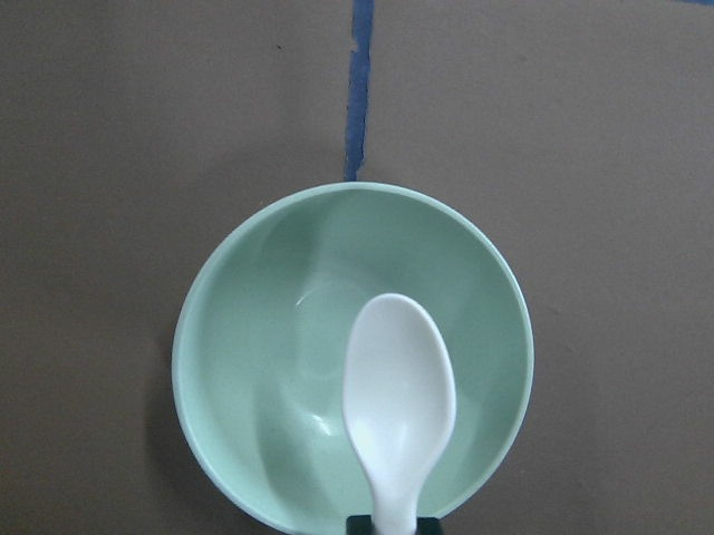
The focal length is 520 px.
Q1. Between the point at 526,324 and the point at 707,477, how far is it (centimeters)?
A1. I'd say 16.9 centimeters.

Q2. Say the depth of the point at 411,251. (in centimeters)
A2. 22.1 centimeters.

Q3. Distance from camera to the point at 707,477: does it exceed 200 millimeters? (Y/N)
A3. Y

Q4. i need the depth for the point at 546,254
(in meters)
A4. I'd say 0.259 meters.

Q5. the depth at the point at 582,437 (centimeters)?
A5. About 26.6 centimeters from the camera.

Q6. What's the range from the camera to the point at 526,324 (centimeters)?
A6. 20.3 centimeters, roughly.

